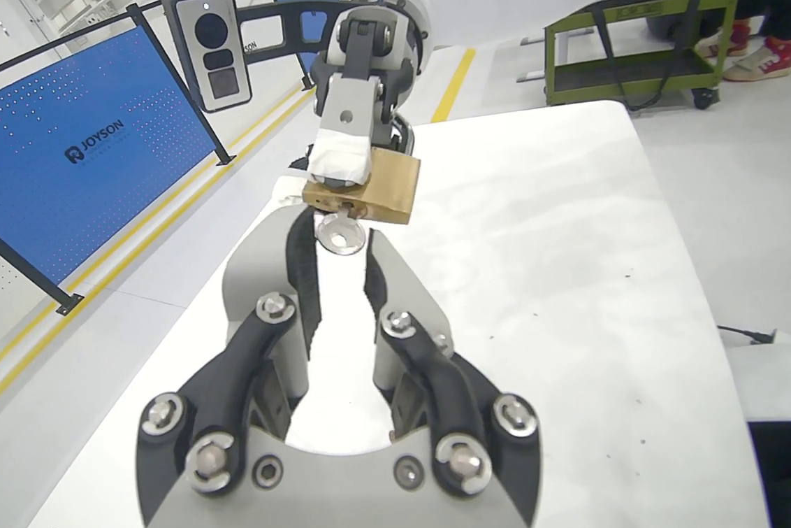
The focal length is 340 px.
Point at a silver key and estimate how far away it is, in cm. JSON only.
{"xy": [340, 236], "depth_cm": 13.0}
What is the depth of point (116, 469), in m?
0.33
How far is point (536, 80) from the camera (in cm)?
200.7
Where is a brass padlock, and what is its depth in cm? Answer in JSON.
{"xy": [373, 189], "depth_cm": 13.2}
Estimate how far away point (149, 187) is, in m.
2.17
